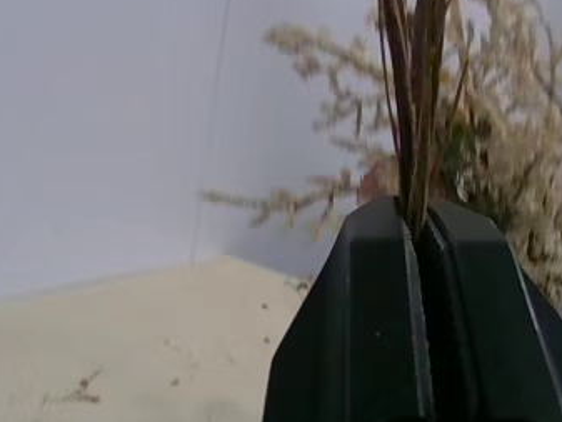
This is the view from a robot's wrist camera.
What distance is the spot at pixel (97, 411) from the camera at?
~0.490 m
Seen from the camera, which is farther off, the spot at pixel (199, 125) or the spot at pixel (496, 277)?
the spot at pixel (199, 125)
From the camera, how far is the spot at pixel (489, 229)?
~0.078 m
